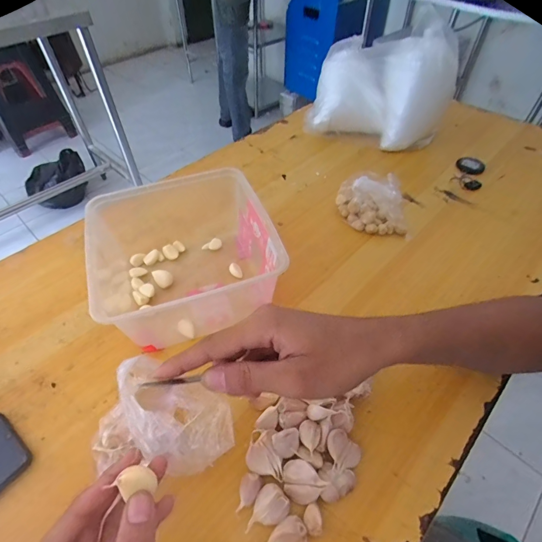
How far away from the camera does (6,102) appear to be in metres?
1.792

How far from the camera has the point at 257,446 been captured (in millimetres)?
322

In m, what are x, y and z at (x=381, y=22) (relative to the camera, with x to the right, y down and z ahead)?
(0.481, -1.080, 1.502)

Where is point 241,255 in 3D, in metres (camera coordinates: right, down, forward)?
(-0.042, -0.022, 0.499)

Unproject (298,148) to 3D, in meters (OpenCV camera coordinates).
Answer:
(0.054, -0.240, 0.681)

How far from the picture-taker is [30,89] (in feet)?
5.993

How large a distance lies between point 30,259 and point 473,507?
1188 millimetres

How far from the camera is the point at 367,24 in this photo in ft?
4.383

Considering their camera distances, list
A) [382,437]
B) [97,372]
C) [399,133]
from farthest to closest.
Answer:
1. [399,133]
2. [97,372]
3. [382,437]

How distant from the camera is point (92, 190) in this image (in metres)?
1.697

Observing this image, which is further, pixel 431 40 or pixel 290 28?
pixel 290 28

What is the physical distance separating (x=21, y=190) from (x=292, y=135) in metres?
1.628

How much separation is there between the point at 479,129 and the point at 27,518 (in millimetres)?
910

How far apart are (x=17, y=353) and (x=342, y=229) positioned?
1.492ft

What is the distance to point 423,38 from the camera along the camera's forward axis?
572 millimetres

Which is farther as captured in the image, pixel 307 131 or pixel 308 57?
pixel 308 57

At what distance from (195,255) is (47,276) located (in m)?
0.201

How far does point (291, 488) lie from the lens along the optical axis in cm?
30.3

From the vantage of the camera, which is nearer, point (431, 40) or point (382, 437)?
point (382, 437)

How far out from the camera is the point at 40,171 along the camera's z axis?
165.3 centimetres

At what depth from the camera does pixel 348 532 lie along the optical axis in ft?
0.969

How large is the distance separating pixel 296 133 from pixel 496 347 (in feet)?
1.778

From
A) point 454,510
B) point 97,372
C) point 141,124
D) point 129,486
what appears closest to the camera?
point 129,486
